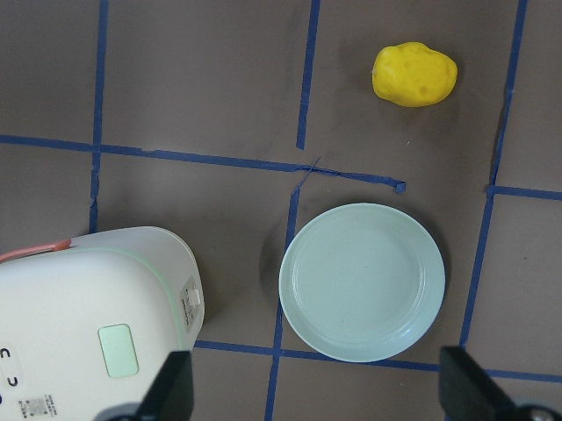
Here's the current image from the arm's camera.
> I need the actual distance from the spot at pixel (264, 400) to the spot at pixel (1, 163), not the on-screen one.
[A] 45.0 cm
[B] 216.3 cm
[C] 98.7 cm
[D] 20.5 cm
[A]
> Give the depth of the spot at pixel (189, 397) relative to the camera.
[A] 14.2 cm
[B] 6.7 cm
[A]
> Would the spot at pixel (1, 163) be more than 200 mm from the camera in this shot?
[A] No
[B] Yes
[B]
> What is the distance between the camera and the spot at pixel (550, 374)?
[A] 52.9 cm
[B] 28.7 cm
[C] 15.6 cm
[A]
